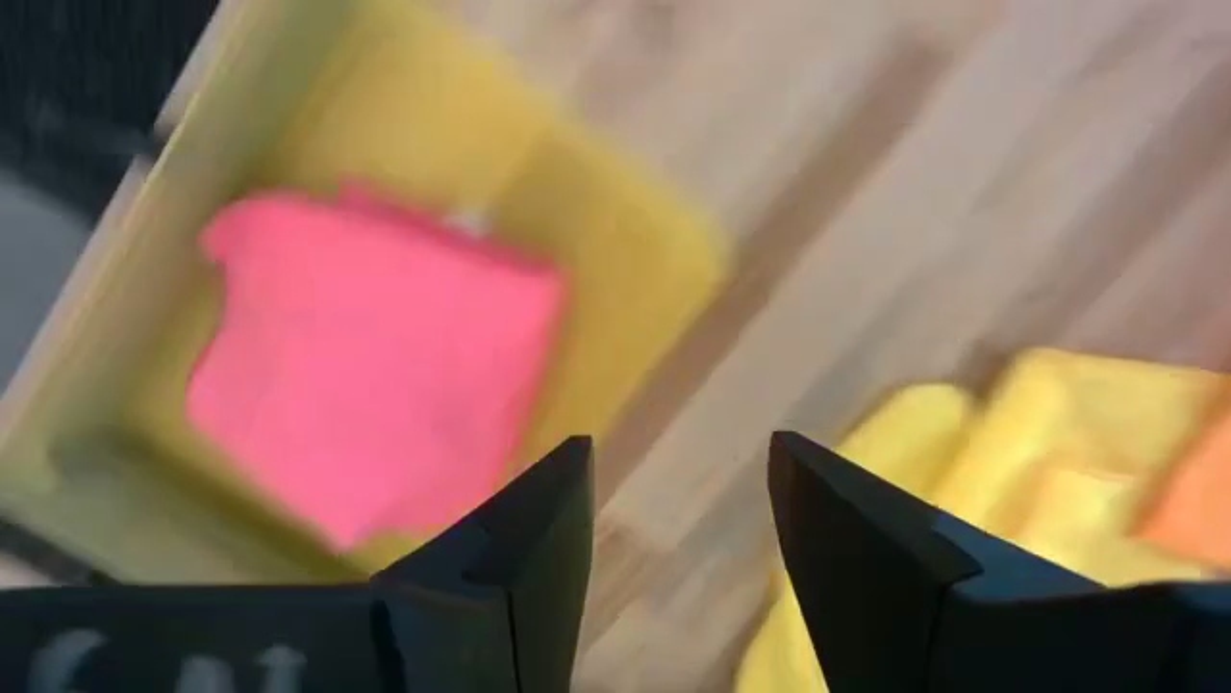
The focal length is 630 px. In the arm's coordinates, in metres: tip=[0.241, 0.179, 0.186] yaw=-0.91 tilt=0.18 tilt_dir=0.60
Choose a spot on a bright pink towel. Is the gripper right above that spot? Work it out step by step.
Bright pink towel: at (366, 384)
Going straight down, the gripper lands at: (640, 326)
Offset right in the image ≈ -0.121 m
Offset up in the image ≈ -0.020 m
Image right, in the arm's axes = (cos(yaw), sin(yaw)) = (cos(-0.91), sin(-0.91)) = (0.614, -0.790)
Image up, in the arm's axes = (-sin(yaw), cos(yaw)) = (0.790, 0.614)
Move = offset right × image right + offset up × image up = -0.121 × (0.614, -0.790) + (-0.020) × (0.790, 0.614) = (-0.090, 0.083) m
Target = tip + move = (0.241, 0.179) + (-0.090, 0.083) = (0.151, 0.262) m
Length of the move = √((-0.090)² + 0.083²) = 0.122 m
Lined up (within 0.02 m)? 0.122 ≥ 0.02, so no
